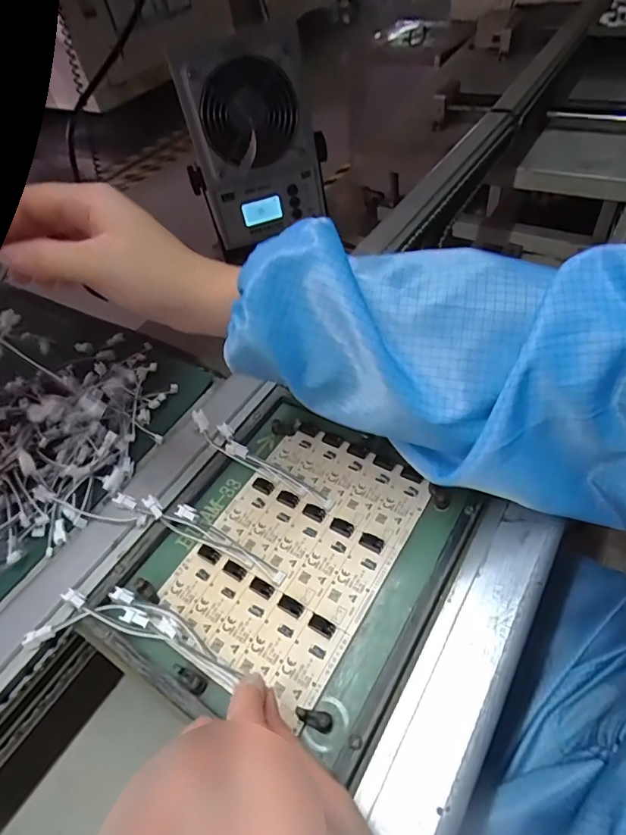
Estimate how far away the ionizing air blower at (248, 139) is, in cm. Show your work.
Edges: (230, 37), (283, 230)
True size ≈ 24.6 cm
Size in pixels = √((283 − 230)² + (230 − 37)²) = 200 px
Focal length ≈ 480 px
Depth = focal length × true size ÷ size in pixels = 480 × 24.6 ÷ 200 = 59.0 cm
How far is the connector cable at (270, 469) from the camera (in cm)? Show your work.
Edges: (193, 413), (327, 510)
True size ≈ 13.1 cm
Size in pixels = √((327 − 193)² + (510 − 413)²) = 165 px
Depth = focal length × true size ÷ size in pixels = 480 × 13.1 ÷ 165 = 38.1 cm
